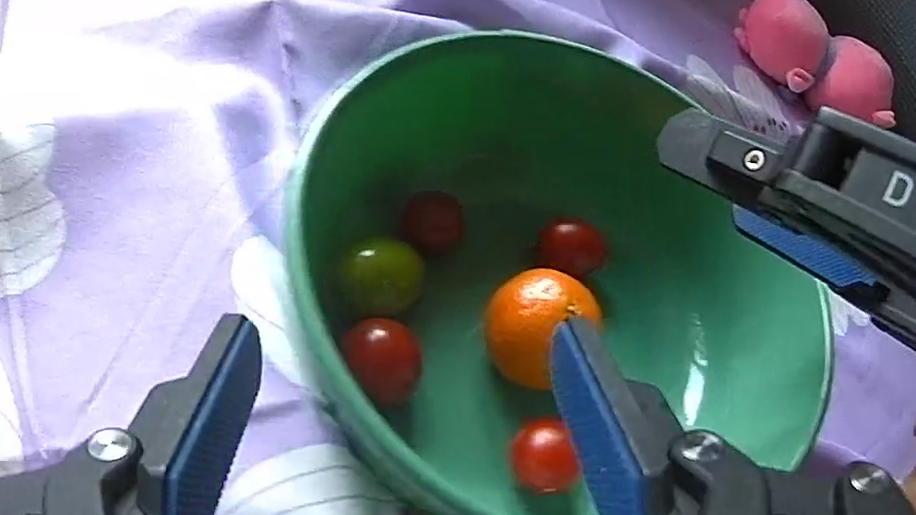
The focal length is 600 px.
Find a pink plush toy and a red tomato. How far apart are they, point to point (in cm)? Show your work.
Pink plush toy: pixel (783, 36), depth ≈ 45.6 cm
Red tomato: pixel (380, 351), depth ≈ 20.0 cm
Gap in the image plane ≈ 39.0 cm
Depth gap = 45.6 - 20.0 = 25.6 cm
Distance = √(gap in the image plane² + depth gap²) = √(39.0² + 25.6²) = 46.7 cm
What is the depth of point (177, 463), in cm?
7.4
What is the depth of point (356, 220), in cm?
23.6
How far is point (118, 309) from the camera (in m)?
0.193
